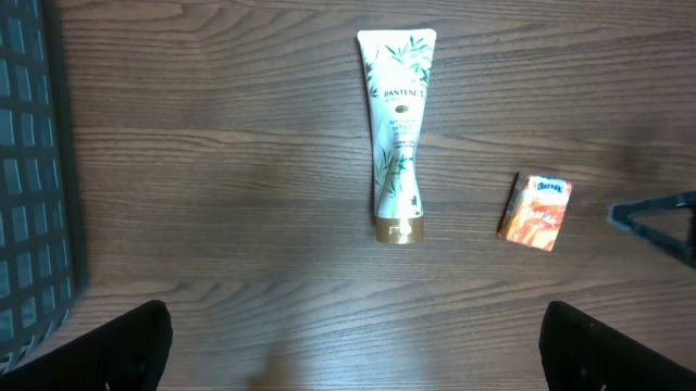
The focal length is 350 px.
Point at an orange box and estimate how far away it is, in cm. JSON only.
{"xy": [533, 218], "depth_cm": 36.4}
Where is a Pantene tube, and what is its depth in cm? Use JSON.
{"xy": [397, 49], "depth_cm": 34.4}
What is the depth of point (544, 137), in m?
0.39
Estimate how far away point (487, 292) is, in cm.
40.3
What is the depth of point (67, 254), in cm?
33.2
